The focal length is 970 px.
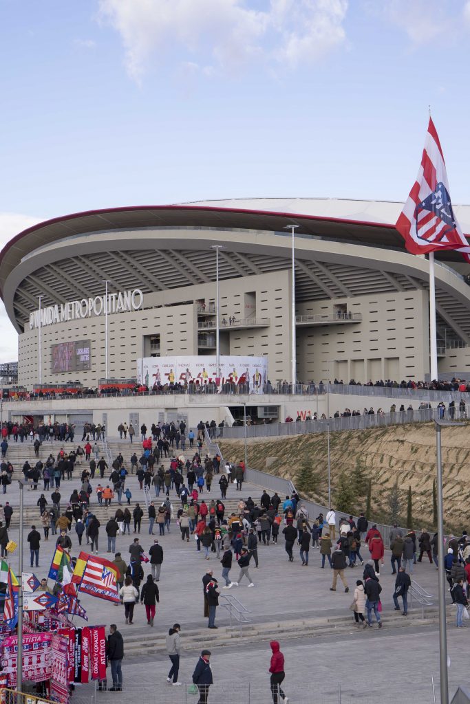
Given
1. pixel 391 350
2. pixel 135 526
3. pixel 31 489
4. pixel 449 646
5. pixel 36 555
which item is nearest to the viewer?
pixel 449 646

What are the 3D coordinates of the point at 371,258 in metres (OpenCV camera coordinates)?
(8.82, -6.05, 62.41)

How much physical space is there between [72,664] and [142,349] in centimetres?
6278

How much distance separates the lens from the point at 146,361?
58.1 meters

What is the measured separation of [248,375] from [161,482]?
23.7 m

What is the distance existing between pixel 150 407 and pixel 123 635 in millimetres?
37865

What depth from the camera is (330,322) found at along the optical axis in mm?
68562

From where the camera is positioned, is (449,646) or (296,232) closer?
(449,646)

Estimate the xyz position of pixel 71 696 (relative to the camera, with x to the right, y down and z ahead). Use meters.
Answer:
(-2.48, 5.22, 14.66)

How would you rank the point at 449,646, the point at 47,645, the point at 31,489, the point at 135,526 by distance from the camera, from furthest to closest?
the point at 31,489, the point at 135,526, the point at 449,646, the point at 47,645

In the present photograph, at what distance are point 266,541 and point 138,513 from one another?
156 inches

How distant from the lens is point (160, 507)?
3039 centimetres

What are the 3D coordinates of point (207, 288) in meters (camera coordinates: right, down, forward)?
(-2.13, -4.91, 74.81)

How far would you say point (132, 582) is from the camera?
19.7 meters

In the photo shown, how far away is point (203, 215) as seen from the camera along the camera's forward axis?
226 ft

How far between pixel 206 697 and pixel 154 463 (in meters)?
27.1

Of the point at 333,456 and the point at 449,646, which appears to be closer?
the point at 449,646

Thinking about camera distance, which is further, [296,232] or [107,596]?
[296,232]

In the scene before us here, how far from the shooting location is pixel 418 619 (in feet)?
65.2

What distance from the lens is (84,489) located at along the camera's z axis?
106 feet

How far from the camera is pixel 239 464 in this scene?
38.8 meters

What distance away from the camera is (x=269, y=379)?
7031cm

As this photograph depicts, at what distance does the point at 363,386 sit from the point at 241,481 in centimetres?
1603
